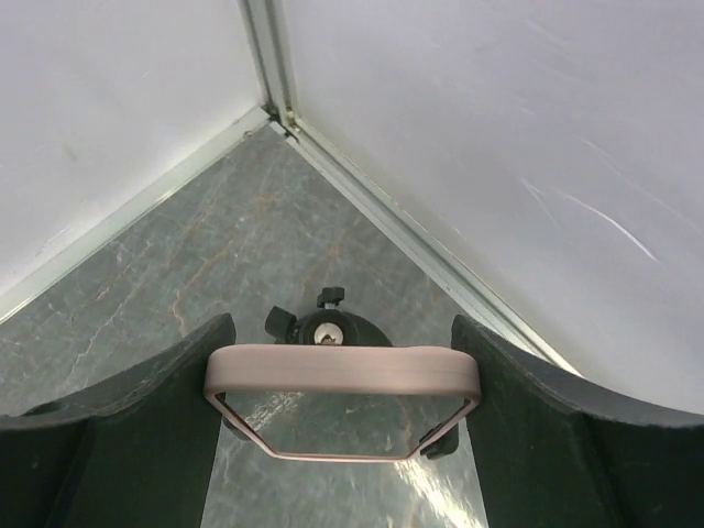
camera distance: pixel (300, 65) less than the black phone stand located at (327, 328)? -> Nope.
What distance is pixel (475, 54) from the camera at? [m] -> Around 0.261 metres.
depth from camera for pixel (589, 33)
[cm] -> Around 20.0 centimetres.
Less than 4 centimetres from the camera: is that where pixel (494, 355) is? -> Nope.
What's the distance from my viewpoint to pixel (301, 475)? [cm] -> Around 37.7 centimetres.
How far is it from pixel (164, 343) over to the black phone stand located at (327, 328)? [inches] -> Around 6.9 inches.
